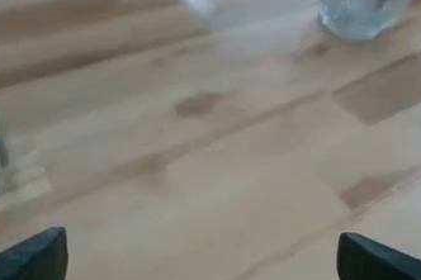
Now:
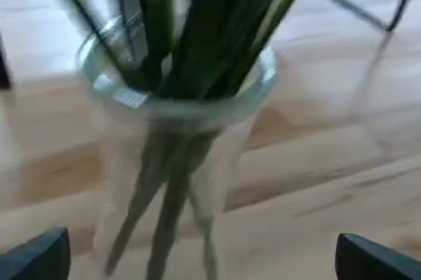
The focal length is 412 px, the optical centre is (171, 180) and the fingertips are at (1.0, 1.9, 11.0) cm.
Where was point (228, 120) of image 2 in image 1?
out of view
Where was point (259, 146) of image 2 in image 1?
[86, 22]
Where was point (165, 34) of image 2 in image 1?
out of view
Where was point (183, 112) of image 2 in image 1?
out of view
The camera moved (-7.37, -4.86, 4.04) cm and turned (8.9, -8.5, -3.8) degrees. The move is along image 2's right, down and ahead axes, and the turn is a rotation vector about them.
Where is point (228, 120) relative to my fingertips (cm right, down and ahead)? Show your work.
Same point in image 1: out of view, so can't triangulate
Estimated depth ≈ 9.9 cm
Right of the camera = (x − centre x) × depth / focal length = (228 − 171) × 9.9 / 412 = 1.4 cm
Down from the camera = (y − centre y) × depth / focal length = (120 − 180) × 9.9 / 412 = -1.4 cm
From the fingertips = (right, down, depth) − fingertips = (1.4, -1.4, 9.9) − (1.0, 1.9, 11.0) = (0.4, -3.3, -1.1) cm
Between the fingers? no
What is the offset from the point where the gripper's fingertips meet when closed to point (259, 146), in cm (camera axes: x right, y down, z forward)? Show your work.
Same point in image 1: (86, 22)
Lens distortion: small
Corrected for the turn = (86, 22) rotated by (-8.9, 8.5, 3.8) degrees = (159, 91)
Parallax in x = 159 − 259 = -100 px
Pixels from centre = 159 − 171 = -12 px
Depth = (focal length × move right − pixels from centre × move ahead) / parallax = (412 × (-7.37) − (-12) × 4.04) / (-100) = (-3036.44 − (-48.48)) / (-100) = -2987.96 / (-100) = 29.9 cm
Right of the camera = (x − centre x) × depth / focal length = (259 − 171) × 29.9 / 412 = 6.4 cm
Down from the camera = (y − centre y) × depth / focal length = (146 − 180) × 29.9 / 412 = -2.5 cm
From the fingertips = (right, down, depth) − fingertips = (6.4, -2.5, 29.9) − (1.0, 1.9, 11.0) = (5.4, -4.4, 18.9) cm
Between the fingers? no
